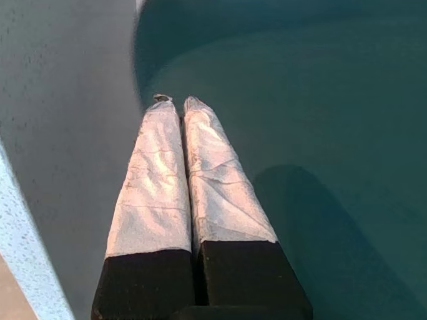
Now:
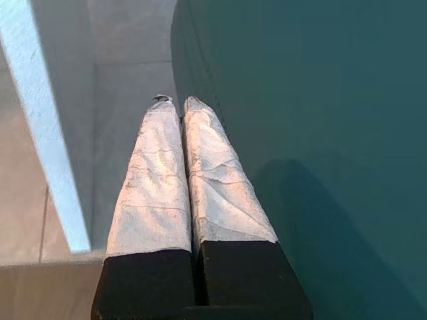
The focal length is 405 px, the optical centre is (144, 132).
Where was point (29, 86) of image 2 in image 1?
[20, 262]
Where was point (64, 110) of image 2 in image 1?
[78, 262]
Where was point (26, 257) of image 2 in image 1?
out of view
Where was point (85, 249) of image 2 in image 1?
out of view
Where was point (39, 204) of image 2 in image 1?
hidden
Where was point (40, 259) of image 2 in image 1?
out of view
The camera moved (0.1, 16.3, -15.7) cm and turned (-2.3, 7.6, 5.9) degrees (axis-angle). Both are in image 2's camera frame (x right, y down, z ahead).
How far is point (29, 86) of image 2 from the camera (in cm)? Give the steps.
Match in image 1: (20, 262)
Lens distortion: small
Corrected for the turn = (20, 262) rotated by (2.3, -7.6, -5.9) degrees = (-25, 265)
Disparity in y = 265 − 86 = 179 px
Pixels from centre = 265 − 132 = 133 px
Depth = (focal length × move down − pixels from centre × move ahead) / disparity = (405 × 16.3 − 133 × (-15.7)) / 179 = (6601.5 − (-2088.1)) / 179 = 8689.6 / 179 = 48.5 cm
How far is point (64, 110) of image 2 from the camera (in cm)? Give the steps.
Match in image 1: (78, 262)
Lens distortion: small
Corrected for the turn = (78, 262) rotated by (2.3, -7.6, -5.9) degrees = (36, 257)
Disparity in y = 257 − 110 = 147 px
Pixels from centre = 257 − 132 = 125 px
Depth = (focal length × move down − pixels from centre × move ahead) / disparity = (405 × 16.3 − 125 × (-15.7)) / 147 = (6601.5 − (-1962.5)) / 147 = 8564 / 147 = 58.3 cm
